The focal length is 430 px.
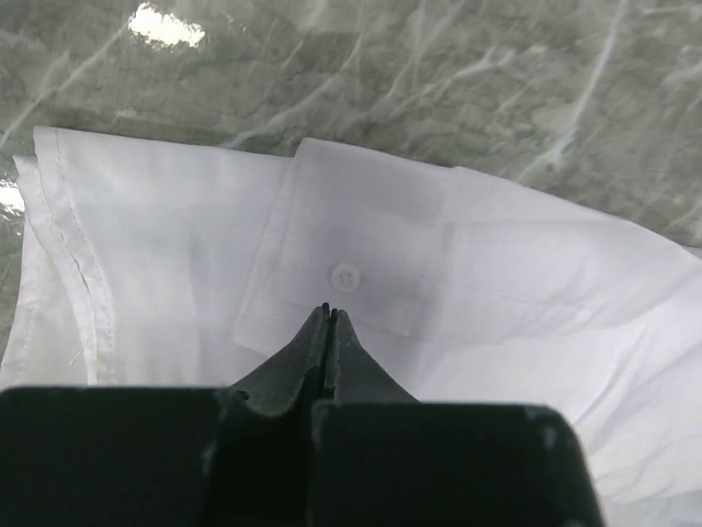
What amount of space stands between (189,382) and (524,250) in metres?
0.166

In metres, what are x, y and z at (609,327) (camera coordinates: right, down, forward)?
(0.145, 0.034, 0.238)

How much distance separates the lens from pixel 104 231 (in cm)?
15.4

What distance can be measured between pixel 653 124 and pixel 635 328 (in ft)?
0.364

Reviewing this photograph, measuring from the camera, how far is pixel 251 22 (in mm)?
144

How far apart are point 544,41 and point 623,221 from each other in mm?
98

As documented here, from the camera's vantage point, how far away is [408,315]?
0.206m

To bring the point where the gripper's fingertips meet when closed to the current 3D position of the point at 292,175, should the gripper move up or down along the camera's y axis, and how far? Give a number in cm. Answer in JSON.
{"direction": "up", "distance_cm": 5.3}

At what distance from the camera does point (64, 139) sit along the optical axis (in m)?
0.141

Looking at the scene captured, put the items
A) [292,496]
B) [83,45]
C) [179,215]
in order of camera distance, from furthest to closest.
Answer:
[179,215] > [83,45] > [292,496]

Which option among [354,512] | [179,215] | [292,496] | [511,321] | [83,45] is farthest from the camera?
[511,321]

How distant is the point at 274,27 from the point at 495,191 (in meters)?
0.113

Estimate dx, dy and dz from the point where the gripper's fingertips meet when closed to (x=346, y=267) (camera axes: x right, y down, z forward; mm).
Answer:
(4, -17, 39)

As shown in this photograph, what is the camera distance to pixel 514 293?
215mm

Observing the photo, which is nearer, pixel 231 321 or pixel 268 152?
pixel 268 152

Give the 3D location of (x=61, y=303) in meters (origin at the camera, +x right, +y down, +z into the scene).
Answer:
(-0.108, 0.014, 0.160)

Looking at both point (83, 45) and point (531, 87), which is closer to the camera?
point (83, 45)

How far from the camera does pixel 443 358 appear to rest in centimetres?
22.3

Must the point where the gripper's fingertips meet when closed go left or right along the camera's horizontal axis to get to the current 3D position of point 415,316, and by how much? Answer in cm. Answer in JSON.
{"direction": "right", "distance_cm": 3.8}

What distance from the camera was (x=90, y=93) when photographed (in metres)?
0.140

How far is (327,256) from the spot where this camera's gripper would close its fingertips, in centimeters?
4.1

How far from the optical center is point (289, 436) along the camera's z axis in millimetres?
47

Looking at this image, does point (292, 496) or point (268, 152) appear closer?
point (292, 496)

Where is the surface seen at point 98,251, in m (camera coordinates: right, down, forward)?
(-0.092, -0.005, 0.156)

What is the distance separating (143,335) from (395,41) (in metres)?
0.151

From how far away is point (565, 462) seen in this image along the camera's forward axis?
0.102ft
